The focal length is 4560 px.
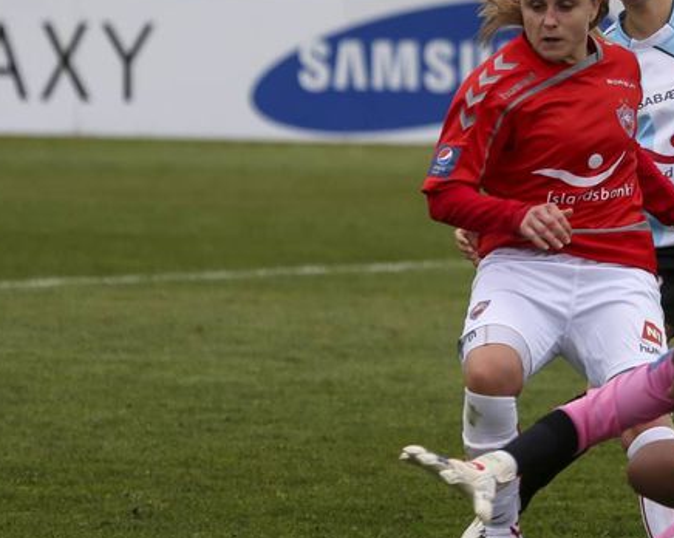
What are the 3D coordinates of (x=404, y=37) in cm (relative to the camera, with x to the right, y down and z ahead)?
(66, -228, 4507)

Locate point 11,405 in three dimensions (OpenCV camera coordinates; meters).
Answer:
(-1.35, 0.57, 18.88)

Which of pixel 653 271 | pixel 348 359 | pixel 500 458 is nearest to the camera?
pixel 500 458

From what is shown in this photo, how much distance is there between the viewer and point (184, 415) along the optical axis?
18.6 metres

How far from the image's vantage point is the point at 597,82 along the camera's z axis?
12.9 metres

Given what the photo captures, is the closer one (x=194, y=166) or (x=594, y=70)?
(x=594, y=70)

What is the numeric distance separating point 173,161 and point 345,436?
25.4 meters

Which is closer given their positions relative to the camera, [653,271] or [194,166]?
[653,271]

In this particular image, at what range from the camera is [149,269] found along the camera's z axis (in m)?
28.2

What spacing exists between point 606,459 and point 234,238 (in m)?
14.5

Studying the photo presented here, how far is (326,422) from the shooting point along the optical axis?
18390 mm

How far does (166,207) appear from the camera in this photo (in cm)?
3528

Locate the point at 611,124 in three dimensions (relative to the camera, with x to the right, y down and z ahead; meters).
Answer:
(0.77, -0.41, 12.78)

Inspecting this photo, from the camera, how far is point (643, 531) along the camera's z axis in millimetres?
14490

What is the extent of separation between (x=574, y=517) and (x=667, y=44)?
69.1 inches

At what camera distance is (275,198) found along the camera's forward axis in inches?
1454

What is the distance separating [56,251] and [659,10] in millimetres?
15741

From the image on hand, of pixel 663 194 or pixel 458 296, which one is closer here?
pixel 663 194

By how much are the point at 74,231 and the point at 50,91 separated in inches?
551

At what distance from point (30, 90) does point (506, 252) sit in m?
33.1

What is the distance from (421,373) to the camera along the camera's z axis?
69.3ft

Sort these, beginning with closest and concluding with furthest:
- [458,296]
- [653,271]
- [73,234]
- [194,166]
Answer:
[653,271] < [458,296] < [73,234] < [194,166]

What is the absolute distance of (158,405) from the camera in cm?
1899
